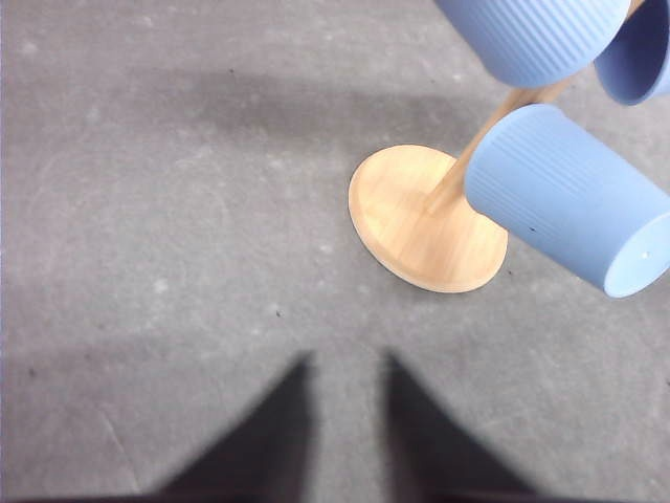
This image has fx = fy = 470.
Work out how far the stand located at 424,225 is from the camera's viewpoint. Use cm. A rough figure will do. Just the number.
41
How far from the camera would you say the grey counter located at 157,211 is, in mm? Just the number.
347
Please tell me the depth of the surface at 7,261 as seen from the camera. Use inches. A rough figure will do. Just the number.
12
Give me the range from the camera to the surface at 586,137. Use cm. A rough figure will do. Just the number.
29
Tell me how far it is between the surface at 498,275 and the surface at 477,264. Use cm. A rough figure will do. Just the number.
3
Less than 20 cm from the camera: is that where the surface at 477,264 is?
No
